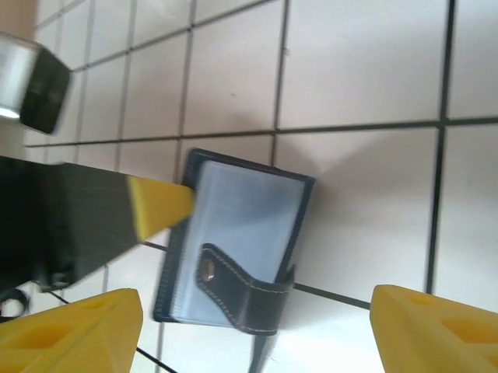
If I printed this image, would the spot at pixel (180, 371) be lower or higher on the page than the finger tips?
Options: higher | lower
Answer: lower
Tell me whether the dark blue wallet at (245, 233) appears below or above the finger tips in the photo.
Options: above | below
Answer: above
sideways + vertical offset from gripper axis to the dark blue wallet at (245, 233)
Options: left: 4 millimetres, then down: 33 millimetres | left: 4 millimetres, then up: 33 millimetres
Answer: left: 4 millimetres, then down: 33 millimetres
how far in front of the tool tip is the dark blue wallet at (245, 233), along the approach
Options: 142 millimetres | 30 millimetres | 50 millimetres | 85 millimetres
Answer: 85 millimetres
